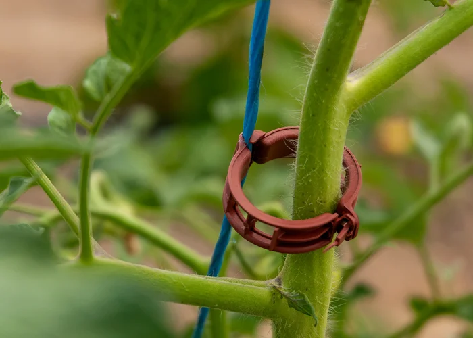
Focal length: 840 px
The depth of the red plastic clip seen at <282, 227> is 15.1cm.
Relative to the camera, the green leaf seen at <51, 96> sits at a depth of 15.1cm.
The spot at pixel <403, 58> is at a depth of 15.3cm.
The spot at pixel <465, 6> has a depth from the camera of 15.1cm.
